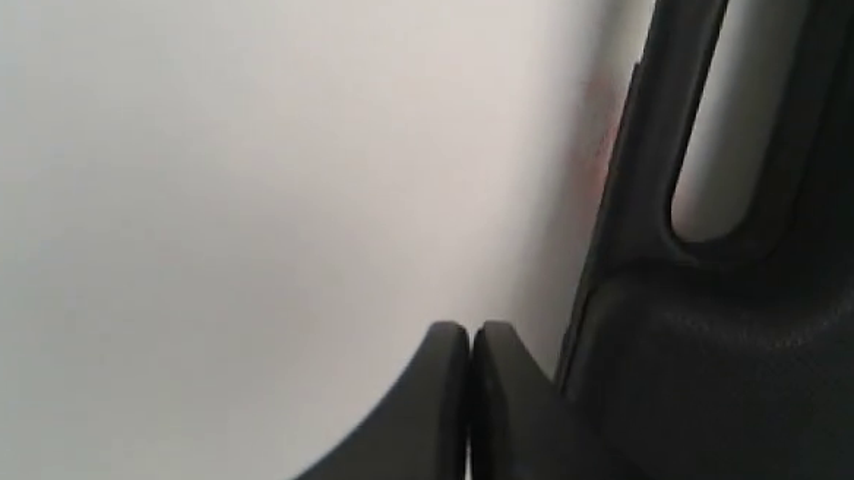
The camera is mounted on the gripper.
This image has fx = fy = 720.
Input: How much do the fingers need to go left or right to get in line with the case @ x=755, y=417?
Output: 0.059 m right
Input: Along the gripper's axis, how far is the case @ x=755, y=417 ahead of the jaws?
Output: 0.024 m
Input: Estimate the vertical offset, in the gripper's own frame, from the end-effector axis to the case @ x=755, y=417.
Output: 0.019 m down
